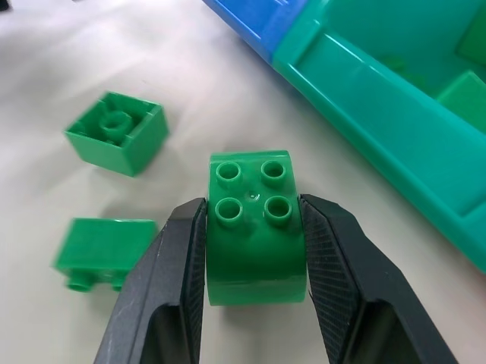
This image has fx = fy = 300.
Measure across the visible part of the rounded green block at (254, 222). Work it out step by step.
Actual size ≈ 5.3 cm
Edge pixels: (252, 151), (258, 304)
Size in pixels = √((258 - 252)² + (304 - 151)²) = 153 px
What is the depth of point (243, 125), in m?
0.160
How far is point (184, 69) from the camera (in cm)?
18.8
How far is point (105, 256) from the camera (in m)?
0.100
